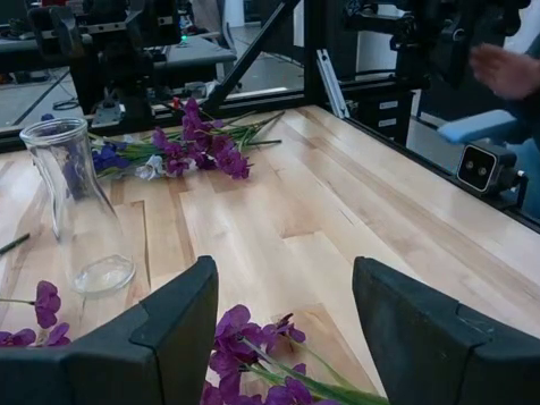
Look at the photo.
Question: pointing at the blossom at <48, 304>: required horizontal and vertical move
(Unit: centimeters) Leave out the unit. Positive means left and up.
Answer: +17.3, -11.5

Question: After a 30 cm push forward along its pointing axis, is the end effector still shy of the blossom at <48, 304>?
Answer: no

